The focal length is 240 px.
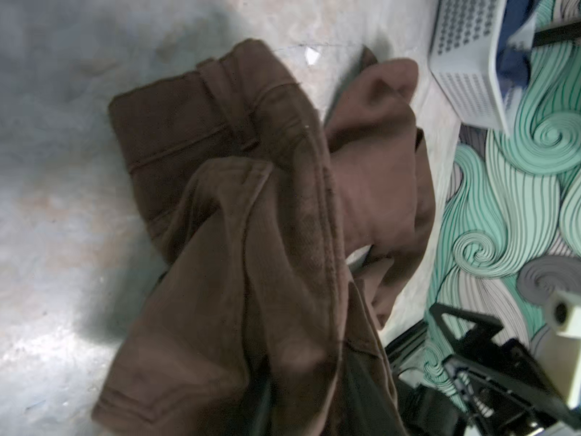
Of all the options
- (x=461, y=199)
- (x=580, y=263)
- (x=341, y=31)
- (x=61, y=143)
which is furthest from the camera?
(x=461, y=199)

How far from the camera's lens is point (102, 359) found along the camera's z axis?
167 mm

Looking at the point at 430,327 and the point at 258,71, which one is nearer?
the point at 258,71

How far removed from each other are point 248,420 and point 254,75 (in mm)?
151

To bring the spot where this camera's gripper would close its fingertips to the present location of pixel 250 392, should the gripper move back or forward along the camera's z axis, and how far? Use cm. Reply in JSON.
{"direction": "back", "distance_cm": 2.1}

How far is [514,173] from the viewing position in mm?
584

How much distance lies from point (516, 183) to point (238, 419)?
79.7cm

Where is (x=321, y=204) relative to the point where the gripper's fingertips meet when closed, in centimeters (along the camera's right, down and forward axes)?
(0.7, -5.8, 1.0)

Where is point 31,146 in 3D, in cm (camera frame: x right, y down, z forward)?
(-12.9, -3.4, 13.4)

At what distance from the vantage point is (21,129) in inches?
5.16

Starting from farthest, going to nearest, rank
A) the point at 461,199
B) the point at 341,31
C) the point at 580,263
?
the point at 461,199
the point at 580,263
the point at 341,31

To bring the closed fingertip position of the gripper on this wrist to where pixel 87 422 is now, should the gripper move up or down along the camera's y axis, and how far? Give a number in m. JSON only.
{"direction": "down", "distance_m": 0.071}

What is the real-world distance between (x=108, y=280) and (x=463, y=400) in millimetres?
295

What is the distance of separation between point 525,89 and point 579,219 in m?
0.31

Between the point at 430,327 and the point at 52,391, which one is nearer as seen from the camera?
the point at 52,391

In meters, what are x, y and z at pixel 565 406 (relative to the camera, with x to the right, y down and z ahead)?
(0.241, 0.153, 0.191)

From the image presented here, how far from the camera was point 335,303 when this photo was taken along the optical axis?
0.286 feet

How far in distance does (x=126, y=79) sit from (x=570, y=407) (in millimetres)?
415

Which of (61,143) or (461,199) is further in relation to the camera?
(461,199)

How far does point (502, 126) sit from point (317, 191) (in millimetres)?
616

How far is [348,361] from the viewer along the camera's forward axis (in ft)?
0.28

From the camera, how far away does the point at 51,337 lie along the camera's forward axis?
0.15 meters

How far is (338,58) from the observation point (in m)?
0.27

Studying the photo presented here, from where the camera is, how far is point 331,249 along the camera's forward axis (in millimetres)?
95

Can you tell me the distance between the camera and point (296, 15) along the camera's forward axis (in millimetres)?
226

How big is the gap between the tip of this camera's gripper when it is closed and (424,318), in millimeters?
773

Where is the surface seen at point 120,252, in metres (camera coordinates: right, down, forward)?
(-0.108, 0.021, 0.165)
